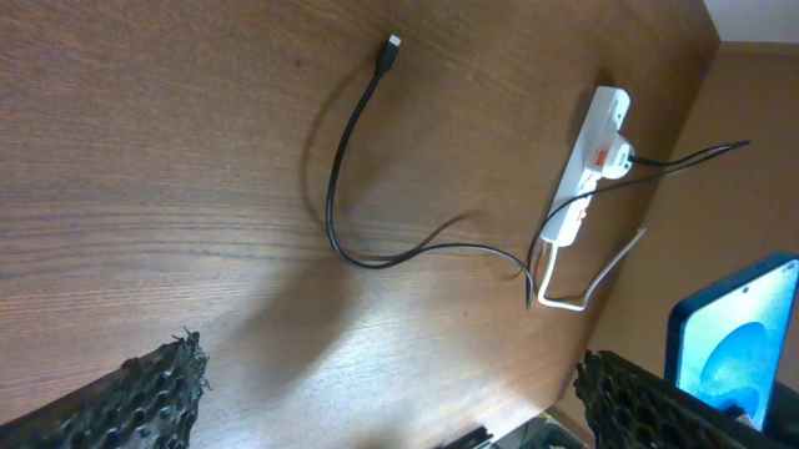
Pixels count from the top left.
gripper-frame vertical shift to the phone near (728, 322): 2in down
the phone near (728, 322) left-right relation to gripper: right
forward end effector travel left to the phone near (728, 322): 3in
